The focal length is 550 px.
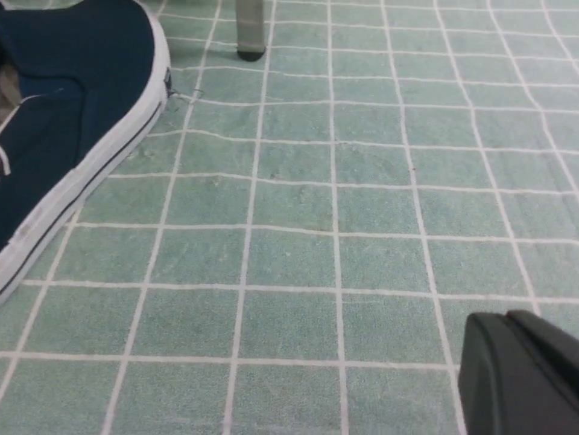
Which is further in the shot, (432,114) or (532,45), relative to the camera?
(532,45)

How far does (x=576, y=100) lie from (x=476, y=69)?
7.3 centimetres

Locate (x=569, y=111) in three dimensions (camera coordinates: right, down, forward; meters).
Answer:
(0.193, -0.073, 0.386)

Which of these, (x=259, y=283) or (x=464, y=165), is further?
(x=464, y=165)

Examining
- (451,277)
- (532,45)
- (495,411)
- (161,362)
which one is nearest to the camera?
(495,411)

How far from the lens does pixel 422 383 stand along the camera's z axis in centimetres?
23.7

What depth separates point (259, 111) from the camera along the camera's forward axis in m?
0.38

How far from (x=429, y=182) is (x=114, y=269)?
18.6 cm

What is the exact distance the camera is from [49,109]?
0.28 meters

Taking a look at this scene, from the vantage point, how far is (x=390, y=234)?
0.979 feet

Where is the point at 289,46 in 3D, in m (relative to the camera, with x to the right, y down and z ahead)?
(0.000, -0.137, 0.439)

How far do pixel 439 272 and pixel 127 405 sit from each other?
0.530ft

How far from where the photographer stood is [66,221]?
0.30 m

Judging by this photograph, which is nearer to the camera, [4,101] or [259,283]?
[259,283]

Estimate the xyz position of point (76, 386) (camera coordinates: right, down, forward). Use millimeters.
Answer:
(-90, 72, 229)

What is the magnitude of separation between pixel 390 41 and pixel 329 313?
0.27 m

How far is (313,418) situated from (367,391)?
0.03 metres

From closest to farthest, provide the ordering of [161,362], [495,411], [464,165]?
[495,411], [161,362], [464,165]

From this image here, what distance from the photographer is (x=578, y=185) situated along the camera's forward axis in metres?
0.33

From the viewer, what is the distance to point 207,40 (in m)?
0.44

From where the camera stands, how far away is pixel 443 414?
0.23 metres

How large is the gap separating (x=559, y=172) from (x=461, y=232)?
0.09m

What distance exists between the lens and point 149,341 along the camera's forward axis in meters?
0.25
